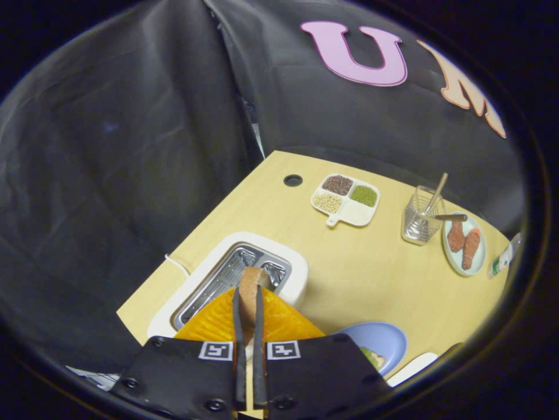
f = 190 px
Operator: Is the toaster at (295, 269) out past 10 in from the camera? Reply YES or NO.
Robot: NO
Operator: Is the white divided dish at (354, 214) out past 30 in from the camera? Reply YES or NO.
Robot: NO
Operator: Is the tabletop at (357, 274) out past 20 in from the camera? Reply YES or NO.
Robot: NO
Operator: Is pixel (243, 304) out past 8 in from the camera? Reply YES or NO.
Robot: NO
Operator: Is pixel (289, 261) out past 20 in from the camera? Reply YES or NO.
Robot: NO
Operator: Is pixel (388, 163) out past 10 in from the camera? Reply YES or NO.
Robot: YES
